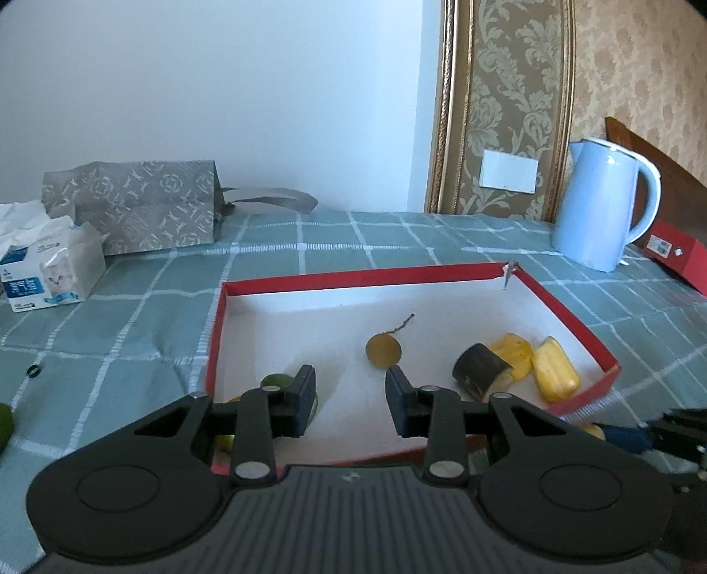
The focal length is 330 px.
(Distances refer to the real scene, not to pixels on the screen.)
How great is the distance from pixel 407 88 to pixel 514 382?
677 mm

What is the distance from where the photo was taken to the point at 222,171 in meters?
0.66

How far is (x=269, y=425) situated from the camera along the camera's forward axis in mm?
79

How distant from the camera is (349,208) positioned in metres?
0.76

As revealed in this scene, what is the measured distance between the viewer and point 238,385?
0.728 feet

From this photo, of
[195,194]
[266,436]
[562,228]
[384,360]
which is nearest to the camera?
[266,436]

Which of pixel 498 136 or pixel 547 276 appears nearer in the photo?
pixel 547 276

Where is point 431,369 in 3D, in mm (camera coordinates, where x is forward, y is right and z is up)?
(252, 64, -60)

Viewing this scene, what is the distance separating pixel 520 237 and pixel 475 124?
0.28m

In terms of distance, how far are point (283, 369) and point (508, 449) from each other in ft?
0.65

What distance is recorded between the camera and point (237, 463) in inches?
2.42

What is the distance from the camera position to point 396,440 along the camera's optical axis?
0.19 metres

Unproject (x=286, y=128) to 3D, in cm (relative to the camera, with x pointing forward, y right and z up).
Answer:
(64.2, -14.0, 35.8)

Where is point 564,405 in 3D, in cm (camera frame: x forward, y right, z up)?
(18.2, 14.6, -7.6)

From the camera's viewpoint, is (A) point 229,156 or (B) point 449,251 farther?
(A) point 229,156

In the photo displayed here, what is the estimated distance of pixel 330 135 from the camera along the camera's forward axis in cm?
67.0

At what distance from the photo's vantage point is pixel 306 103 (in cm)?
62.2

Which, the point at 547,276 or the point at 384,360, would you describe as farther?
the point at 547,276

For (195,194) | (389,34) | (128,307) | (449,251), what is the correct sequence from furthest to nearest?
(389,34), (449,251), (195,194), (128,307)

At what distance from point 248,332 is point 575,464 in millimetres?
262

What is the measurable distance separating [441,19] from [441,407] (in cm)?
74.5

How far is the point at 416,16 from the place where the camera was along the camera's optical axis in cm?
55.0

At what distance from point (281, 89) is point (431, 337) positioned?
1.997 ft
